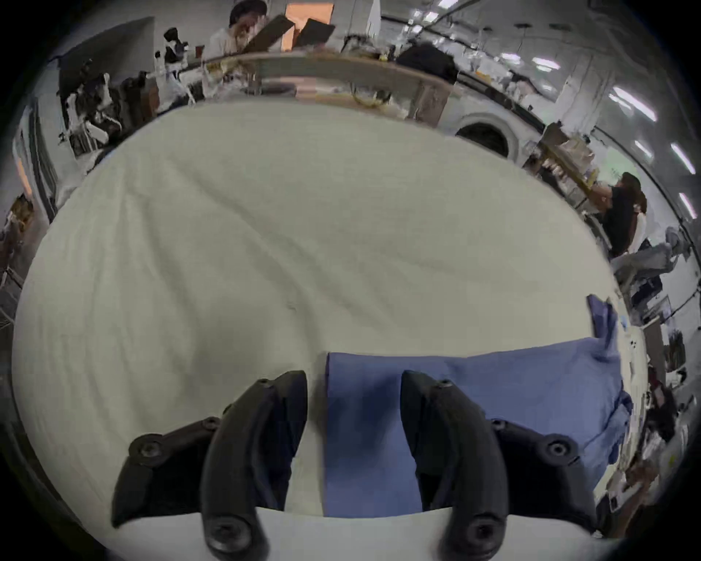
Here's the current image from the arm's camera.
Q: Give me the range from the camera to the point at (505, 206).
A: Around 30.3cm.
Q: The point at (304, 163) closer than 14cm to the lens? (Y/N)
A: N
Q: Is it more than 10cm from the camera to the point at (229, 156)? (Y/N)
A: Y
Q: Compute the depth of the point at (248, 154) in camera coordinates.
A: Looks like 23.5cm.
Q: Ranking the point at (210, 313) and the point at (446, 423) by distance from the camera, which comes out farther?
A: The point at (210, 313), by depth.
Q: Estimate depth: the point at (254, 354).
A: It's 12.0cm away.
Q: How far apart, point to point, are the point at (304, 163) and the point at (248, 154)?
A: Just about 8.8cm.
